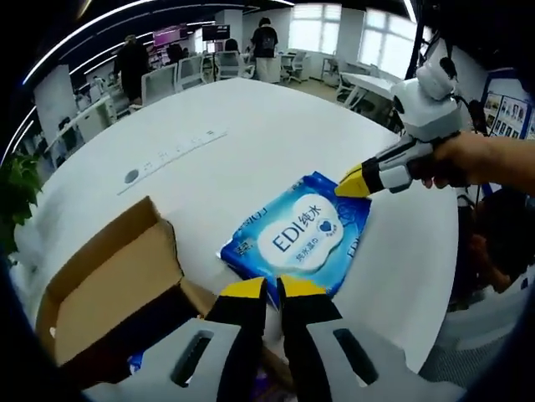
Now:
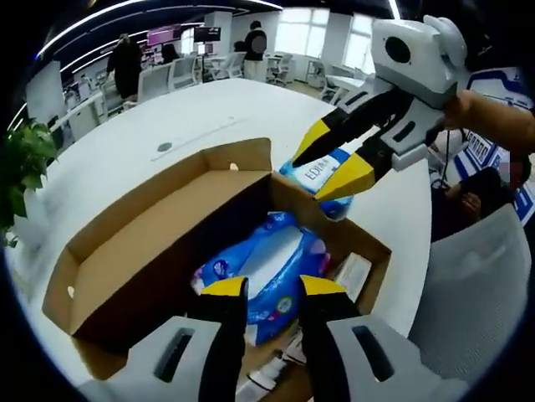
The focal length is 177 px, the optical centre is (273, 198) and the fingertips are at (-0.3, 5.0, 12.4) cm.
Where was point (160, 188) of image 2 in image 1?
[112, 243]
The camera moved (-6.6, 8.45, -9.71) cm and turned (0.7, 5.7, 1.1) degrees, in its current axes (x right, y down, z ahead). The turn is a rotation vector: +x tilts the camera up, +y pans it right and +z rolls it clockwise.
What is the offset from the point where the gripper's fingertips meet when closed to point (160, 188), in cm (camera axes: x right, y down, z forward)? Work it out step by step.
In image 1: (112, 243)
Lens distortion: too large to triangulate
Depth ≈ 23.2 cm
Right of the camera ≈ -17.3 cm
Down from the camera ≈ -1.5 cm
From the fingertips = (right, down, depth) − fingertips = (-17.3, -1.5, 23.2) − (-0.3, 5.0, 12.4) = (-17.0, -6.5, 10.8) cm
Between the fingers? no
